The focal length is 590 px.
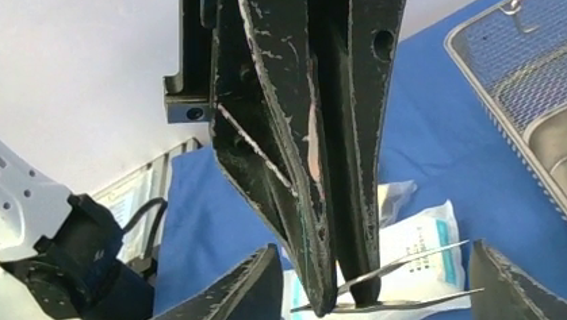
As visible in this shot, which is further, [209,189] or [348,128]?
[209,189]

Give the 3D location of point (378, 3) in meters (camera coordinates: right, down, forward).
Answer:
(0.029, -0.047, 0.174)

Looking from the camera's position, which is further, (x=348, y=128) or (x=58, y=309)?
(x=58, y=309)

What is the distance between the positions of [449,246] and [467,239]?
1.52 inches

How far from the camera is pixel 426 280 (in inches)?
15.13

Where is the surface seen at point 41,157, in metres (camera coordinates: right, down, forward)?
(-0.325, -0.002, 0.865)

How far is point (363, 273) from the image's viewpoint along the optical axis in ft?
0.570

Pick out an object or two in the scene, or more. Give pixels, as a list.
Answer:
- wire-mesh basket (512, 56)

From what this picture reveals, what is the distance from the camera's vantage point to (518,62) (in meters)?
0.543

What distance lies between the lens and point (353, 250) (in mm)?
175

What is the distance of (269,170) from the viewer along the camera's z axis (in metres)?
0.201

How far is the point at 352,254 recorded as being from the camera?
0.575ft

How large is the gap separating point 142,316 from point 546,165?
15.58 inches

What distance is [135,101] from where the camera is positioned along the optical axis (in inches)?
32.65

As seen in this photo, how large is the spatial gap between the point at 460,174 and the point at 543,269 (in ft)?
0.434

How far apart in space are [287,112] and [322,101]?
0.015 metres

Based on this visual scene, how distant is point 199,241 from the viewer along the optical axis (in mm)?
641

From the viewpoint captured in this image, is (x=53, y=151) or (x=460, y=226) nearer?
(x=460, y=226)
